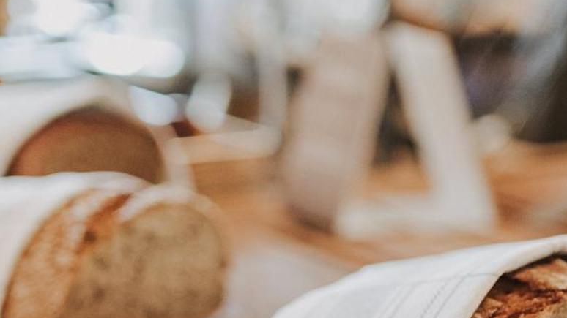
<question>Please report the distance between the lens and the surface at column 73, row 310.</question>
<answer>1.090 meters</answer>
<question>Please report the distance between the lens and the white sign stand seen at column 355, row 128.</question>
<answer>1.420 meters</answer>
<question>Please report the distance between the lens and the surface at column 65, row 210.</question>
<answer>1.119 meters</answer>
